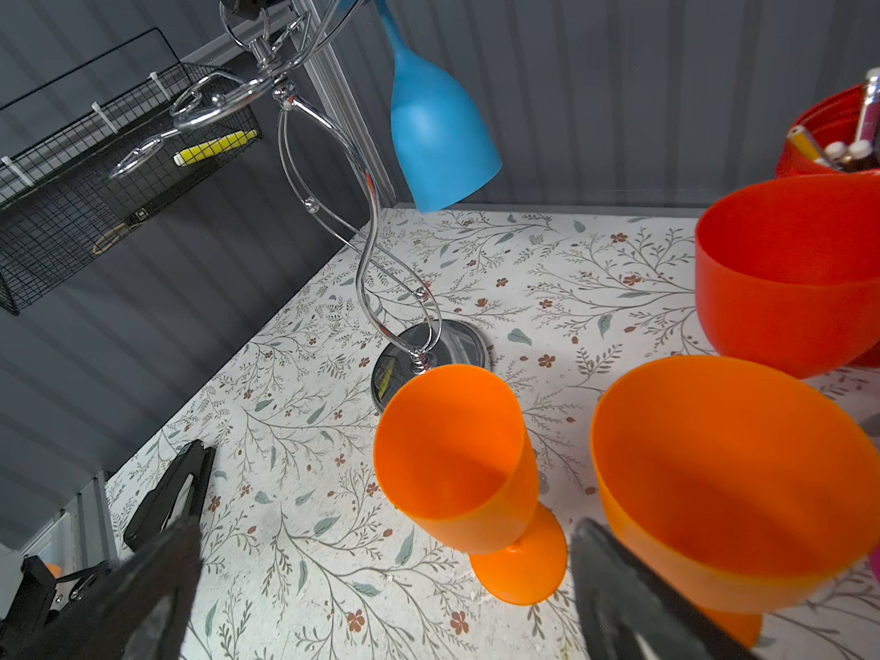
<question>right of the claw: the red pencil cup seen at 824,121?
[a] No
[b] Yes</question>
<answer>b</answer>
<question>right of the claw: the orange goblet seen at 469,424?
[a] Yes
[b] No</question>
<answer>a</answer>
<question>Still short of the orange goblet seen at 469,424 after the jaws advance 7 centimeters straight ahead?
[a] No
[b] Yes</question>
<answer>b</answer>
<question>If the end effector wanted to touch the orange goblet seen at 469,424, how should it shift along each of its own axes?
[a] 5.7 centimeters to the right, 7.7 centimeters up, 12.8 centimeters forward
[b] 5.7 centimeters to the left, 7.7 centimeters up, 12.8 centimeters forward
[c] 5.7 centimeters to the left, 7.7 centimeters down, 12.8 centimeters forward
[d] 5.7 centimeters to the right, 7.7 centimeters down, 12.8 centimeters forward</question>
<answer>d</answer>
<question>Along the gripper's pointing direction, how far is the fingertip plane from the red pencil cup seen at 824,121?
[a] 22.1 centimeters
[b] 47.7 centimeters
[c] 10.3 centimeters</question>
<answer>a</answer>
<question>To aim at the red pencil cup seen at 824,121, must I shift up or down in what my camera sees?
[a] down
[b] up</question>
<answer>b</answer>
